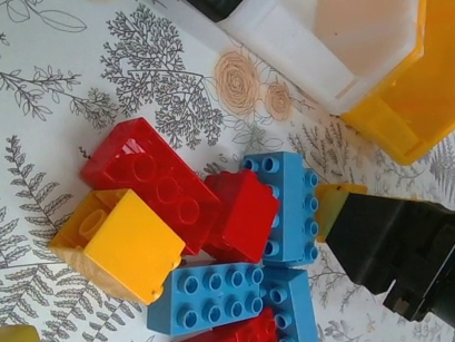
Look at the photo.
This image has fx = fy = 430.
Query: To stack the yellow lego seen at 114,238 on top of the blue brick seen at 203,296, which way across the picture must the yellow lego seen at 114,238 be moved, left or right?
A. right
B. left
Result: A
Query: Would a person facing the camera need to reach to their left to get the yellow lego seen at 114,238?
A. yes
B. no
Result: B
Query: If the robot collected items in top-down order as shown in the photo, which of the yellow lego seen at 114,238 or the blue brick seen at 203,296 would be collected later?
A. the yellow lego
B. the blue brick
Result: B
